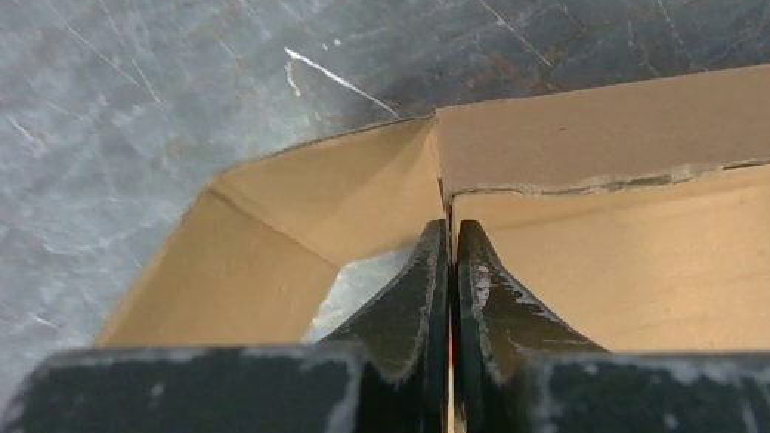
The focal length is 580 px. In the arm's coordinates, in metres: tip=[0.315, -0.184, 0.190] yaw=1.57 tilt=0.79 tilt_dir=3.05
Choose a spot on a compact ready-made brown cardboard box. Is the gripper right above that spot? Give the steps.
Compact ready-made brown cardboard box: at (726, 210)
Where the gripper would land: (425, 163)
Gap right in the picture ≈ 0.171 m
Gap up in the picture ≈ -0.030 m
Picture right, in the arm's axes = (cos(yaw), sin(yaw)) = (cos(1.57), sin(1.57)) = (0.001, 1.000)
Picture up, in the arm's axes = (-sin(yaw), cos(yaw)) = (-1.000, 0.001)
Move = gap right × picture right + gap up × picture up = 0.171 × (0.001, 1.000) + (-0.030) × (-1.000, 0.001) = (0.030, 0.171) m
Target = tip + move = (0.315, -0.184) + (0.030, 0.171) = (0.345, -0.013) m
Length of the move = √(0.030² + 0.171²) = 0.174 m
Lined up (within 0.02 m)? 0.174 ≥ 0.02, so no
